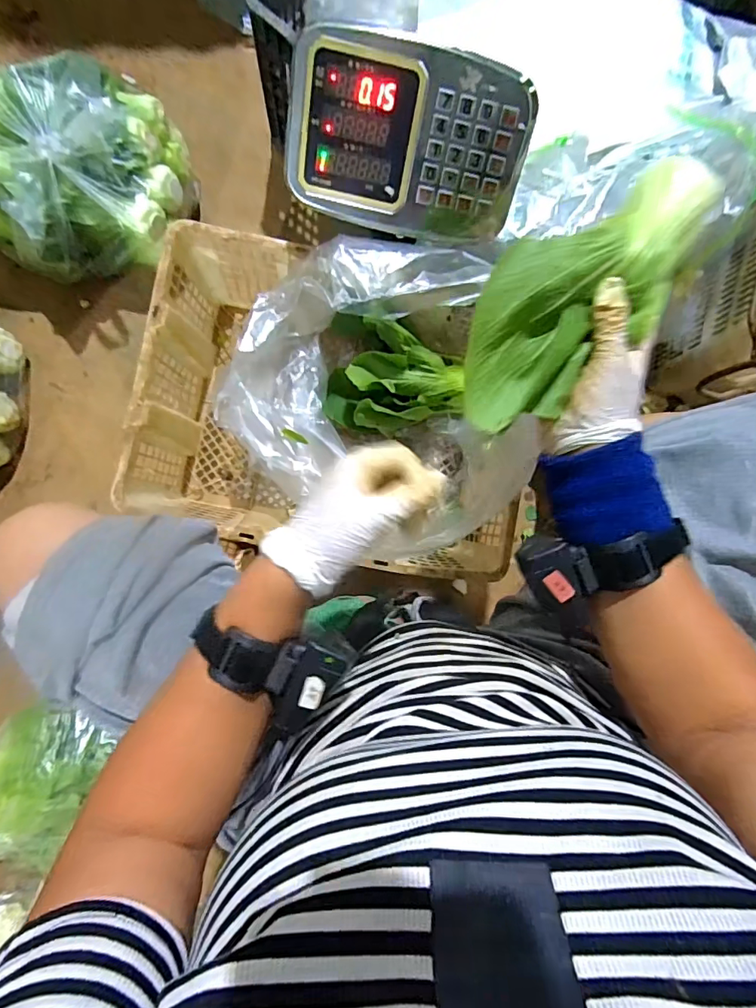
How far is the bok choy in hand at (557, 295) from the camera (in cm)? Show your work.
Endpoints: (463, 403), (720, 178)
Physical span: about 22.4 cm
Span in the image = sqrt((720 - 463)^2 + (403 - 178)^2) = 342 px
Focal length: about 480 px
Distance = focal length * physical span / span in the image = 480 * 22.4 / 342 = 31.4 cm
